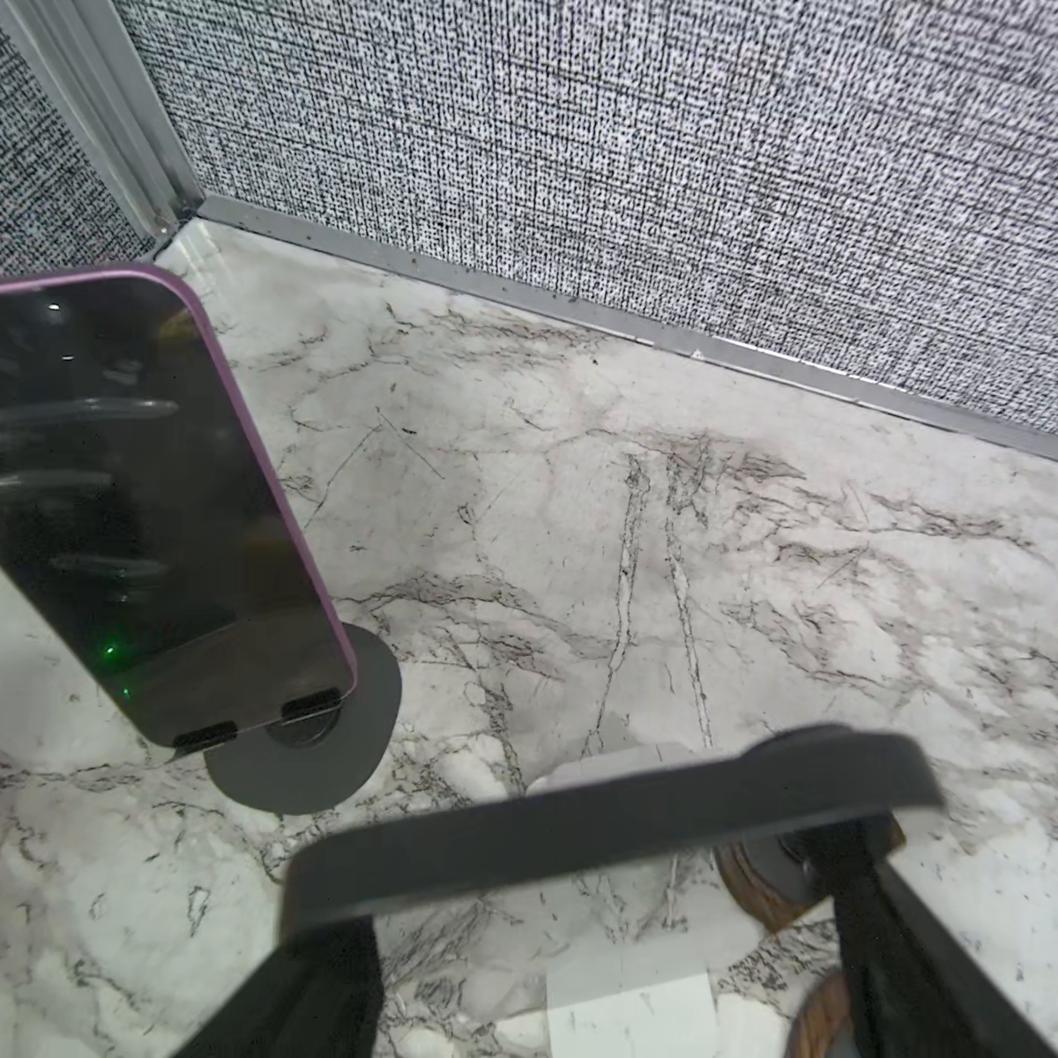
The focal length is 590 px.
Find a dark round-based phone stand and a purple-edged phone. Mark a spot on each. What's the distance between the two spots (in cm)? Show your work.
Dark round-based phone stand: pixel (296, 765), depth ≈ 26.3 cm
Purple-edged phone: pixel (55, 394), depth ≈ 14.2 cm
Offset in the image plane ≈ 12.7 cm
Depth offset = 26.3 − 14.2 = 12.1 cm
Straight-line distance = √(offset in the image plane² + depth offset²) = √(12.7² + 12.1²) = 17.5 cm
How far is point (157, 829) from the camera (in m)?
0.250
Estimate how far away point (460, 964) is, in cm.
22.7
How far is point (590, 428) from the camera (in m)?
0.360
